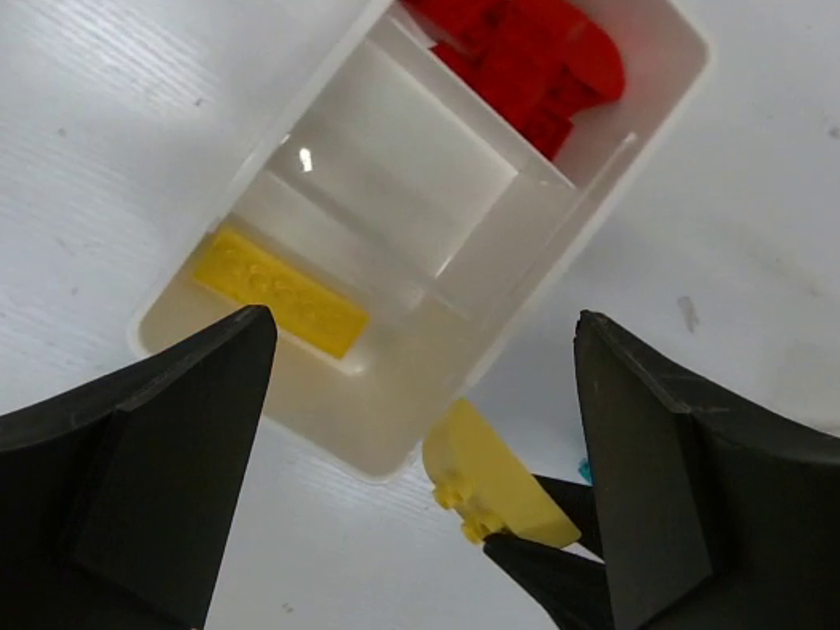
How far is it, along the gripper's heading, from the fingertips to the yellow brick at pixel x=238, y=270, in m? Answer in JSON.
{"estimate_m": 0.121}
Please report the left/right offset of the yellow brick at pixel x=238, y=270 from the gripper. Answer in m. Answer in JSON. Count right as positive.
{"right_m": -0.103}
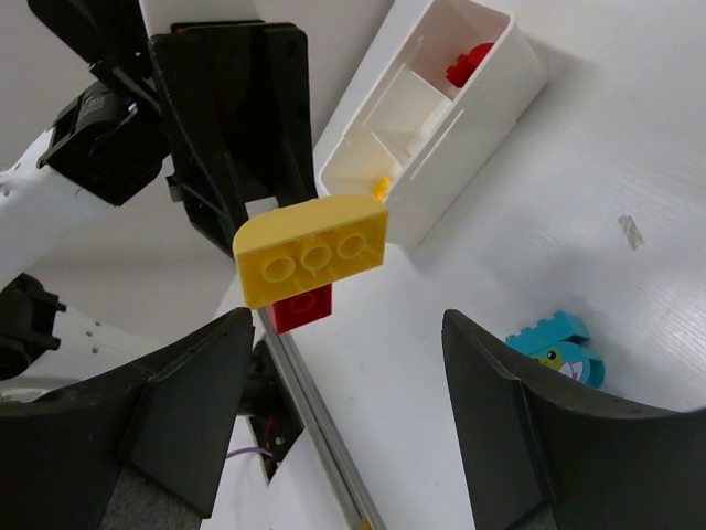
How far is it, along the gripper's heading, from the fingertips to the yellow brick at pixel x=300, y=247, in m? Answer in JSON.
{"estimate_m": 0.029}
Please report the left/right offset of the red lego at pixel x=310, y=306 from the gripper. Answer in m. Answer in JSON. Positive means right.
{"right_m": -0.020}
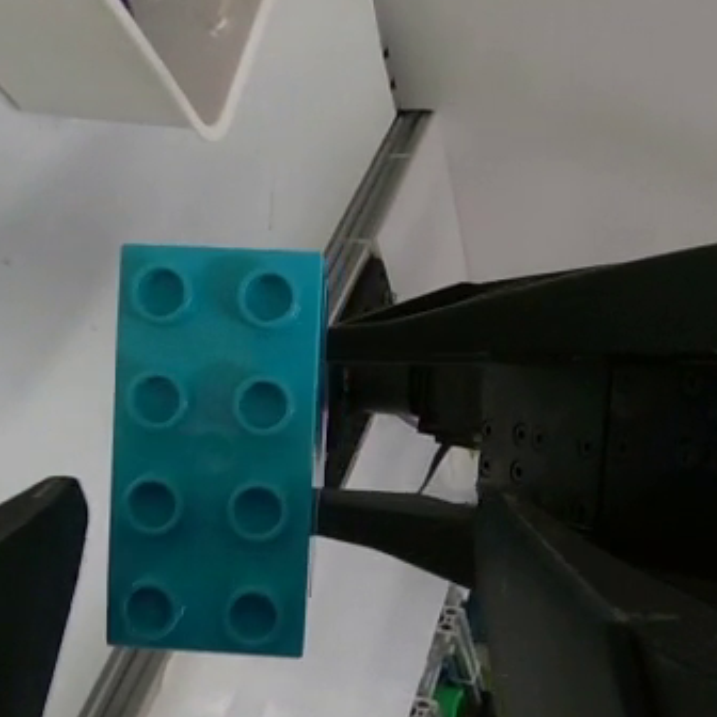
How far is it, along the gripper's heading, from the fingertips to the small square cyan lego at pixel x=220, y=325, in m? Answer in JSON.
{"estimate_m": 0.008}
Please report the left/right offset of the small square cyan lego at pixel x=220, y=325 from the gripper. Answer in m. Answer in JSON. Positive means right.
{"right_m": -0.006}
